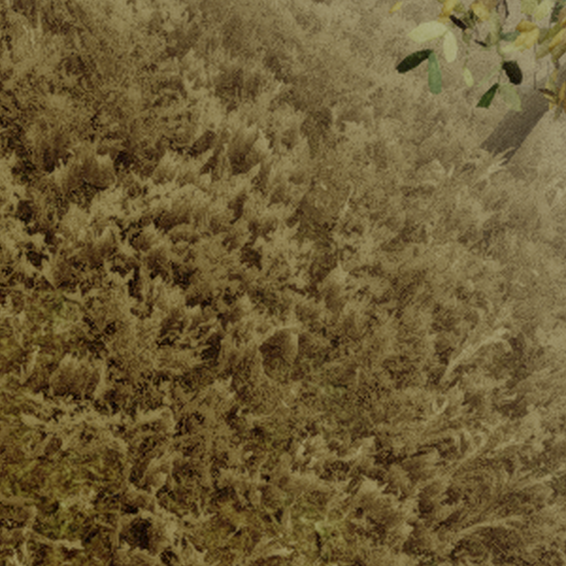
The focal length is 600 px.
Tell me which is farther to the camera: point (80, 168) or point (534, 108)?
point (534, 108)

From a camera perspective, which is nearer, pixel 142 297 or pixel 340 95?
pixel 142 297

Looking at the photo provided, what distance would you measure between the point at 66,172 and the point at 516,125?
3772mm

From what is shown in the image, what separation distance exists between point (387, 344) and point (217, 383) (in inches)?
42.4

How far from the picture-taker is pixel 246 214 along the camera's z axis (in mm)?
4405

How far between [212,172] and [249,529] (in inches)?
108

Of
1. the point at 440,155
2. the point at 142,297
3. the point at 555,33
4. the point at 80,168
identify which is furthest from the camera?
the point at 440,155

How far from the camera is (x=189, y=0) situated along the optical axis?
225 inches

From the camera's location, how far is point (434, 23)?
80.4 inches

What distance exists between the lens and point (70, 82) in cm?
445

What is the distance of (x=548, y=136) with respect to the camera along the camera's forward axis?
255 inches

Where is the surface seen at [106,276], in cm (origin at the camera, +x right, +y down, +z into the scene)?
(-98, -2, 373)

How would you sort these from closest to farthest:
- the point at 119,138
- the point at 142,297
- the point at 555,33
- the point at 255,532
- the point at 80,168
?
the point at 555,33
the point at 255,532
the point at 142,297
the point at 80,168
the point at 119,138

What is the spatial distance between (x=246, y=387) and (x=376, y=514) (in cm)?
116

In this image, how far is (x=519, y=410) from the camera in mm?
4612

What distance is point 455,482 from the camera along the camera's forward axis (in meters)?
3.66

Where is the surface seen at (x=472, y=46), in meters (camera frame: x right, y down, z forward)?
(2.24, -2.71, 7.00)

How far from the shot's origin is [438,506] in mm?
3588

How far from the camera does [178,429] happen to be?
11.5 feet

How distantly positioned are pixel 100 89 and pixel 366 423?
2926 mm

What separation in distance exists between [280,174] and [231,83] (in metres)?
1.26

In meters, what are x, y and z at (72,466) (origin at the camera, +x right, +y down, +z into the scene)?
(-1.07, 0.98, 3.32)
